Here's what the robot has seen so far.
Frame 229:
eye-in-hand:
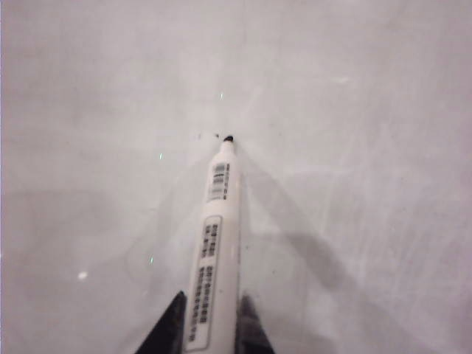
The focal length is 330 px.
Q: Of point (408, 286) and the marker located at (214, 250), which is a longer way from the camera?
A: In terms of distance to the camera, between point (408, 286) and the marker located at (214, 250) the larger belongs to point (408, 286).
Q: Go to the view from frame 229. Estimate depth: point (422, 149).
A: Measured from the camera, point (422, 149) is 14.8 cm away.
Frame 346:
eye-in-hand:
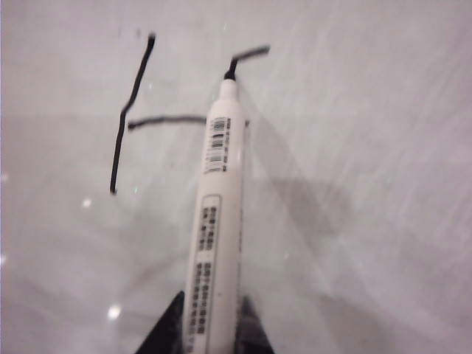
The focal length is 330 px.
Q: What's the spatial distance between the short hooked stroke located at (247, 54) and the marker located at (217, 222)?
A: Measured in 3D, the distance from the short hooked stroke located at (247, 54) to the marker located at (217, 222) is 7.4 cm.
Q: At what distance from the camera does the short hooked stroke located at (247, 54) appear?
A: By my estimate, the short hooked stroke located at (247, 54) is 13.7 cm from the camera.
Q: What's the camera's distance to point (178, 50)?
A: Point (178, 50) appears at a camera distance of 14.4 cm.
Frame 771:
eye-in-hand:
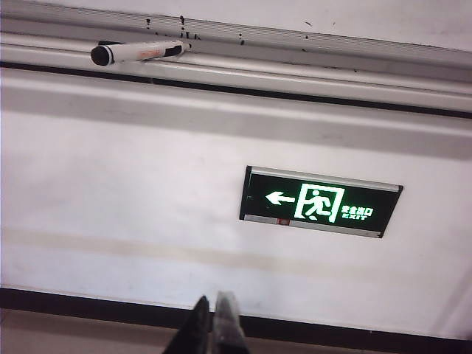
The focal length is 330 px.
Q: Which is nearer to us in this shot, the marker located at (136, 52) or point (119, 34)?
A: Depth-wise, of the marker located at (136, 52) and point (119, 34), the nearer is the marker located at (136, 52).
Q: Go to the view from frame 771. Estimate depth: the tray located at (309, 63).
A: The tray located at (309, 63) has a depth from the camera of 36.4 cm.
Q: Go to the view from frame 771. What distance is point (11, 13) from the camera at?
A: The camera is separated from point (11, 13) by 36.1 cm.
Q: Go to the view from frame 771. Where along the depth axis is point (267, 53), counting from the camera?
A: The depth of point (267, 53) is 36.4 cm.
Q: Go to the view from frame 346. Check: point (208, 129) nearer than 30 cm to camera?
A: yes
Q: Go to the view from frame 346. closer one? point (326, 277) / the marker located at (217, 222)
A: In the depth comparison of point (326, 277) and the marker located at (217, 222), the closer one is the marker located at (217, 222).
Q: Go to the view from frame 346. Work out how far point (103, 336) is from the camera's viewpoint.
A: By my estimate, point (103, 336) is 23.7 cm from the camera.
